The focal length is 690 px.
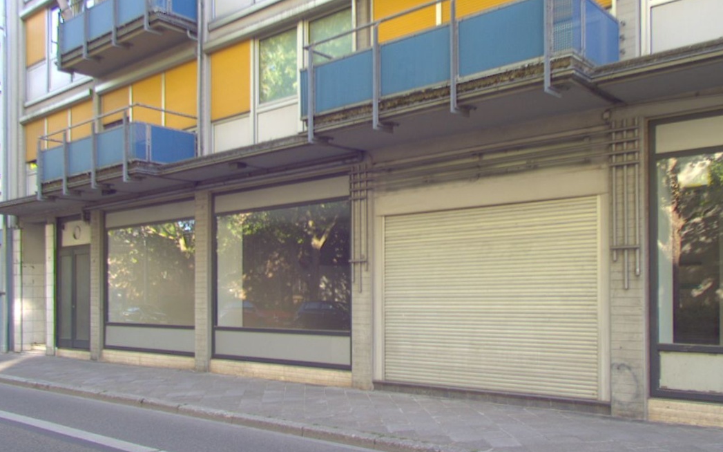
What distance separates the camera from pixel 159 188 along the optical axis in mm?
13694

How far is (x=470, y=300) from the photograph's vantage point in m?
9.39

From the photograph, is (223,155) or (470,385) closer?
(470,385)

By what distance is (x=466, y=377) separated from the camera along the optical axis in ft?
30.7

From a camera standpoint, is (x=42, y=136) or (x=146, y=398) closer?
(x=146, y=398)

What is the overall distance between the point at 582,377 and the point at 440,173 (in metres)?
3.30

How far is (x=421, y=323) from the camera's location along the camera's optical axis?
9.90 m

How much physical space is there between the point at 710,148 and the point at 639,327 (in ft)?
6.62

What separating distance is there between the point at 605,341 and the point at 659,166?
204cm

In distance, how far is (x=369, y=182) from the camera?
10.6 metres

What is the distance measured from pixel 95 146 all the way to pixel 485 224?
26.0 feet

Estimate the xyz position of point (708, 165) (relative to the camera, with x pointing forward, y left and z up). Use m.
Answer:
(8.00, -3.91, 0.65)

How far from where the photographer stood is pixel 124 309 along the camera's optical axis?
52.2 feet

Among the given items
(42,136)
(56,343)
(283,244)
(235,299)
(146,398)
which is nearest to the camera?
(146,398)

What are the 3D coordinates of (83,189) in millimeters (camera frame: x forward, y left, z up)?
(13663, 5554, 693)

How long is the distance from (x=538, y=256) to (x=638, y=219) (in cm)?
131

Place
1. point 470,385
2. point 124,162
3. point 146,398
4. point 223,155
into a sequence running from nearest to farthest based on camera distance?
point 470,385 < point 146,398 < point 223,155 < point 124,162

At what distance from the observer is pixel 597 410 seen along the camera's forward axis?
8.14 m

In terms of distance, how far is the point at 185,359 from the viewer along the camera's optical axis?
44.0ft

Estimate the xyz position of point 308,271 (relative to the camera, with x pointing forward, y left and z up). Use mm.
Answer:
(20782, 1612, -1373)

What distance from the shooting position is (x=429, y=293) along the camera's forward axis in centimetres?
983

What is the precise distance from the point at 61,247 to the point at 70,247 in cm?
45

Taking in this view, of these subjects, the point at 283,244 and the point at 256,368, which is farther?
the point at 283,244
